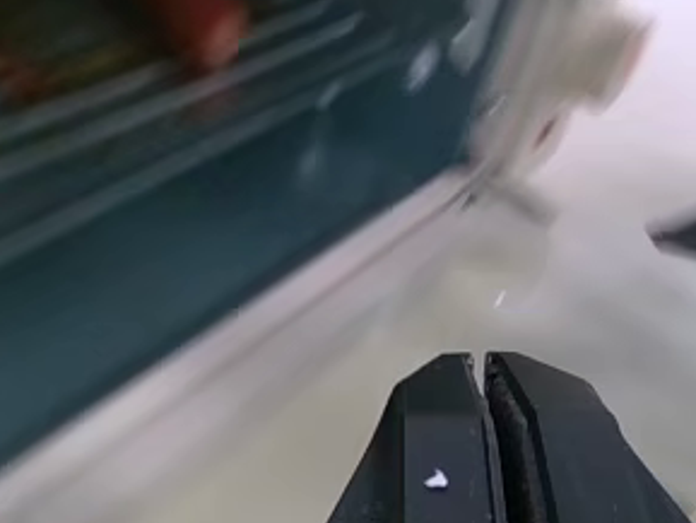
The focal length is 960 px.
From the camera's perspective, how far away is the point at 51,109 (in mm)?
296

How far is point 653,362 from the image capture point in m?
0.346

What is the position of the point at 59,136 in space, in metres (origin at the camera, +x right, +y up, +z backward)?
(-0.087, 0.038, -0.294)

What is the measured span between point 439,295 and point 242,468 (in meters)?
0.113

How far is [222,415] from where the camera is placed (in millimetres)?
276

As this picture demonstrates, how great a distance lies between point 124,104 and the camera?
302 millimetres

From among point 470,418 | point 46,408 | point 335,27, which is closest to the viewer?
point 470,418

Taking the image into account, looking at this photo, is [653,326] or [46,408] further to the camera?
[653,326]

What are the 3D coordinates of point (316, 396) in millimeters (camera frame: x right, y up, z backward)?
(-9, -41, -290)

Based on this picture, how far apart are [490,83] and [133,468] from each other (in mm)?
173

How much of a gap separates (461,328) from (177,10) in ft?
0.462

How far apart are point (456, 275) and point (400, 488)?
11.39 inches

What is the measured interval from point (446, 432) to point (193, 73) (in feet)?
0.816

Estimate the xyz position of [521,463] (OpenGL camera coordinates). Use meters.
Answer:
(0.014, -0.016, -0.074)

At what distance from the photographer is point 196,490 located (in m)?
0.254

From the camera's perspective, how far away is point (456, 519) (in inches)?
2.65

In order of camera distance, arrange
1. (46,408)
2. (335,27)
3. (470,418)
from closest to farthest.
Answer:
(470,418), (46,408), (335,27)

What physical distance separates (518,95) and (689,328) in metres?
0.117

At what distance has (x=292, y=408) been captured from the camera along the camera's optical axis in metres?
0.285

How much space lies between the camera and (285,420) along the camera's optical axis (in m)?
0.280

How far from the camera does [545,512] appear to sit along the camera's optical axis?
2.70 inches

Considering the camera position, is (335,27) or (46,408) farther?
(335,27)
